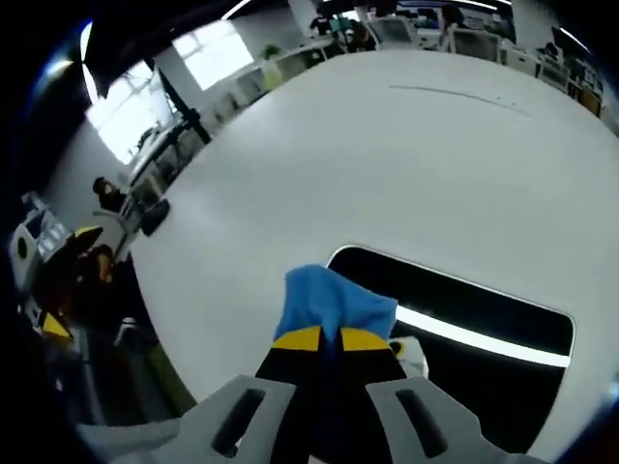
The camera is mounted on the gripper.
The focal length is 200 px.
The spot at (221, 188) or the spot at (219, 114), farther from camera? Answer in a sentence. It's the spot at (219, 114).
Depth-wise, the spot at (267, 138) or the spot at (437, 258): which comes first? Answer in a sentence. The nearer one is the spot at (437, 258).
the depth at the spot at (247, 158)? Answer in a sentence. The camera is 32.6cm from the spot at (247, 158).
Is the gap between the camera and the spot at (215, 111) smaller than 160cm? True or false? False.
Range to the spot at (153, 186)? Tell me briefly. 133.1cm or so.
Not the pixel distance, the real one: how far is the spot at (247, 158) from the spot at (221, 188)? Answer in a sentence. They're about 7.4cm apart.
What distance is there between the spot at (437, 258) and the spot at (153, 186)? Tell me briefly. Close to 202.2cm.
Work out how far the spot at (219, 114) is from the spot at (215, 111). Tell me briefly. Just about 12.3cm.
